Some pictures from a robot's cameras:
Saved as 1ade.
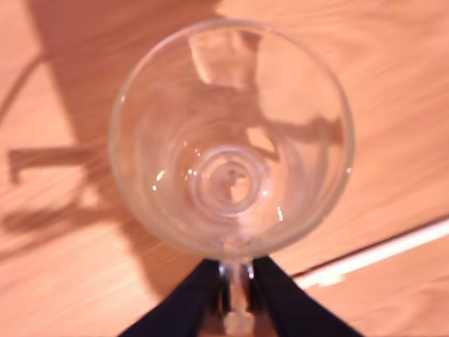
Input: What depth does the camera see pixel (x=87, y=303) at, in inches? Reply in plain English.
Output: It's about 9.7 inches away.
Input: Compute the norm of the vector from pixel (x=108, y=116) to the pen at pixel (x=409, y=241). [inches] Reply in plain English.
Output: 7.8 inches
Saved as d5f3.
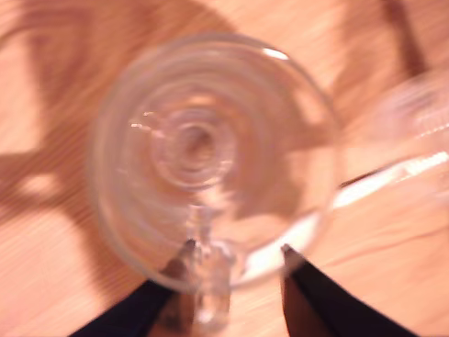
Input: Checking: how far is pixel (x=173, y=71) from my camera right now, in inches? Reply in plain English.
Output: Depth: 8.1 inches.
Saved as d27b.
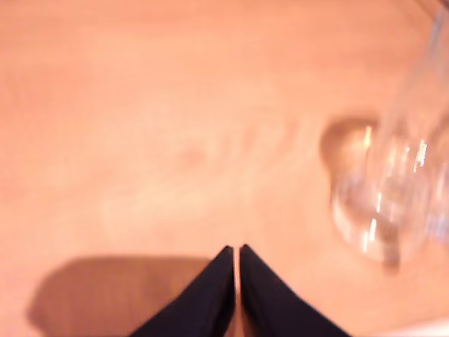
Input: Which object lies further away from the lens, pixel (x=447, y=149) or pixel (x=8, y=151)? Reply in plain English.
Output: Pixel (x=447, y=149) sits farther back.
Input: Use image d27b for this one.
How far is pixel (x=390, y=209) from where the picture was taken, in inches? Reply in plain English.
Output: Depth: 9.2 inches.
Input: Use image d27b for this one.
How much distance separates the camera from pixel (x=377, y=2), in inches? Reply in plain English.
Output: Looks like 13.6 inches.
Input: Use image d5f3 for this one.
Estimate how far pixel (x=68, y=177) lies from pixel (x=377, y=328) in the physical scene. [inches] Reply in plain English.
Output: It comes to 6.5 inches.
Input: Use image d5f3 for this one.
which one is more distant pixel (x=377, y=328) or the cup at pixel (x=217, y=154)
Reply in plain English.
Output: Looks like the cup at pixel (x=217, y=154).
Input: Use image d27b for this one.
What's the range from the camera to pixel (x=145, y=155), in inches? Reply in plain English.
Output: Roughly 9.3 inches.
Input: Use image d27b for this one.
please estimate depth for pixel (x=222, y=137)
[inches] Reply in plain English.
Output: 9.8 inches from the camera.
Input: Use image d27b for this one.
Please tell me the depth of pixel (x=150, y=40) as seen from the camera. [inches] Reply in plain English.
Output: It's 11.4 inches away.
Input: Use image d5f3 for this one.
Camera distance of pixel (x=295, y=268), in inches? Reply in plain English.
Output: That's 4.5 inches.
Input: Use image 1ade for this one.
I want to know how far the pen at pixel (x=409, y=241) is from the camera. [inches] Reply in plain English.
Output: 10.2 inches from the camera.
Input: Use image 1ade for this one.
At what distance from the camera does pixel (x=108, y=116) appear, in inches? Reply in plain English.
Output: 9.6 inches from the camera.
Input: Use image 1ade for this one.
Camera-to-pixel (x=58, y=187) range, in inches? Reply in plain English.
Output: Its depth is about 9.6 inches.
